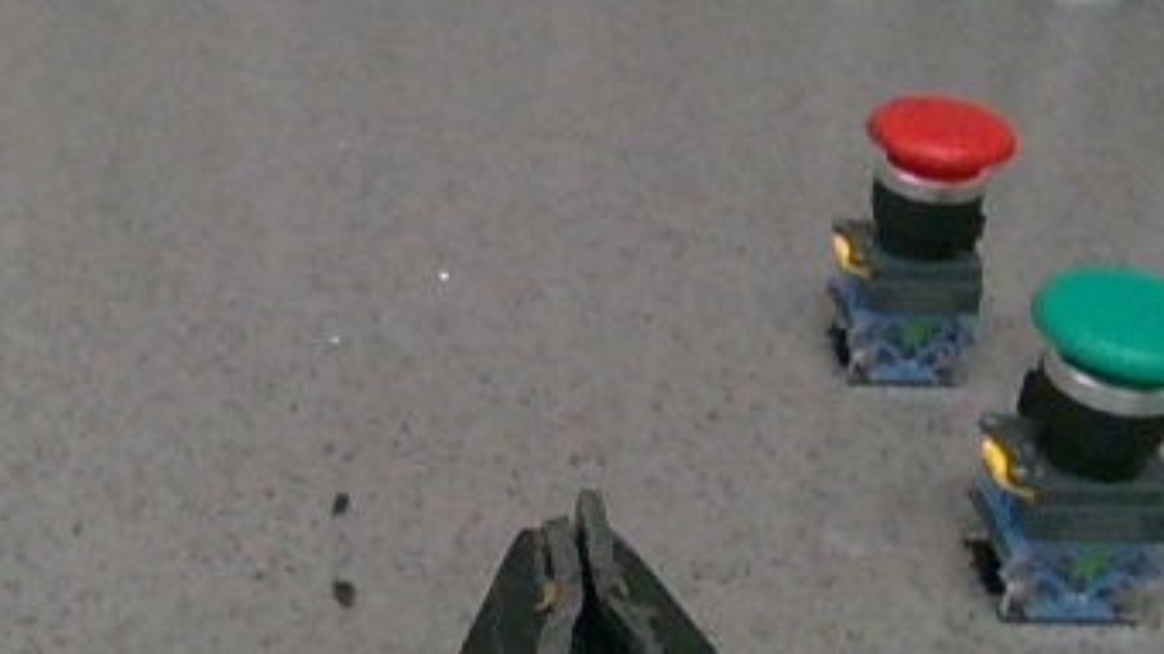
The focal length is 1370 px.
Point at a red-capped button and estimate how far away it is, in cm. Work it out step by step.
Position in the image: (950, 142)
Endpoints: (874, 140), (1015, 140)
Size in the image = 1015 − 874 = 141 px
Physical size ≈ 3.6 cm
Distance from the camera = focal length × physical size ÷ size in the image = 1370 × 3.6 ÷ 141 = 35.0 cm
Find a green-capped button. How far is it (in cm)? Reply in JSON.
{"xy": [1117, 323], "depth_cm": 27.7}
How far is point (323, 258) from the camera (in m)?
0.447
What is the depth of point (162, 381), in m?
0.385
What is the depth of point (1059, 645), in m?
0.300
